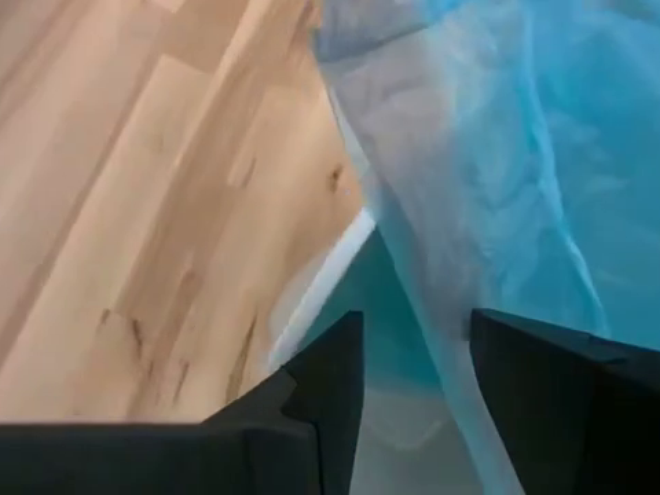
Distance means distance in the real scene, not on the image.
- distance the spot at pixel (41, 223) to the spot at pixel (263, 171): 17 cm.
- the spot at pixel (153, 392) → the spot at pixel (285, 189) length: 19 cm.
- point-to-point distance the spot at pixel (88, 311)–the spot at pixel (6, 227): 8 cm.
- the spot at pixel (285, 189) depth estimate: 39 cm.
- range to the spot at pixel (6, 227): 35 cm.
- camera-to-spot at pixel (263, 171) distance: 39 cm.
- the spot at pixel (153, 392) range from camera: 35 cm.
